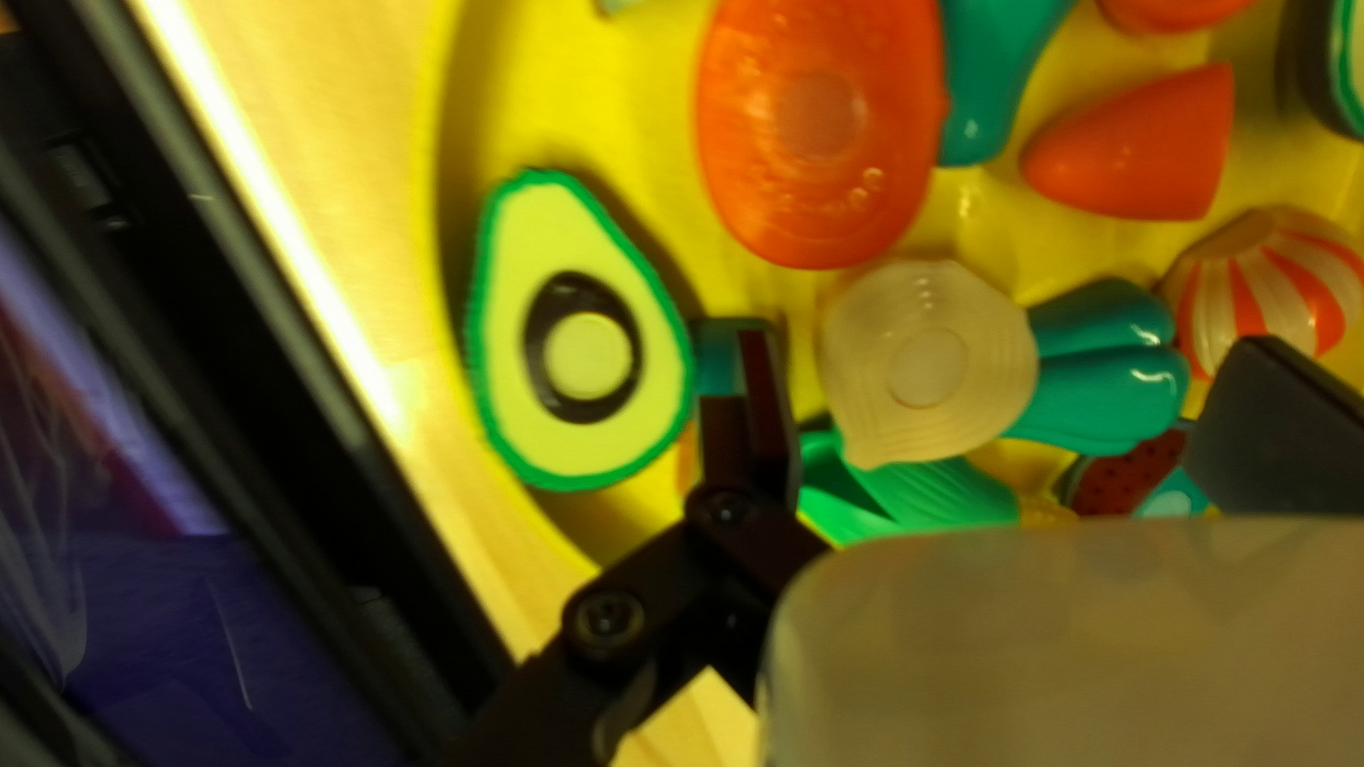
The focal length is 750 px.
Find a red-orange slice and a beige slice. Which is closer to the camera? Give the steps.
Red-orange slice: pixel (817, 128), depth ≈ 14.0 cm
Beige slice: pixel (932, 356), depth ≈ 16.7 cm
Compare the depths: 14.0 < 16.7
Answer: red-orange slice
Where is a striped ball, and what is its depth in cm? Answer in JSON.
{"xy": [1258, 292], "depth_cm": 18.5}
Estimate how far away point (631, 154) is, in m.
0.165
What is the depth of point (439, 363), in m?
0.180
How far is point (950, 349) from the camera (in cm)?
16.7
